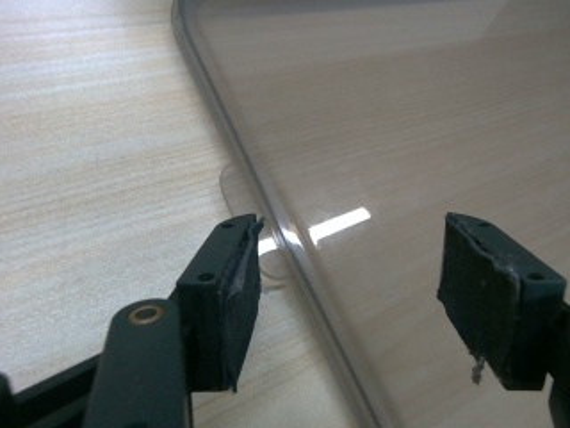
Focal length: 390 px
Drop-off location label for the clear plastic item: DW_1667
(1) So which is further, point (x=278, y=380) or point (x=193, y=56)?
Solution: point (x=193, y=56)
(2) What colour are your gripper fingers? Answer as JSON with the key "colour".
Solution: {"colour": "black"}
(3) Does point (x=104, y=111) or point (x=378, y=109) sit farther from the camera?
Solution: point (x=378, y=109)
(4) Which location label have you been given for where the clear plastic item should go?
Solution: DW_1667
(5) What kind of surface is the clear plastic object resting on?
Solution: A light wood-grain surface
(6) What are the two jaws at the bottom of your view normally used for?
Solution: Gripping objects
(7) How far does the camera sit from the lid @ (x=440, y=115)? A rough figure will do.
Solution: ~177 millimetres
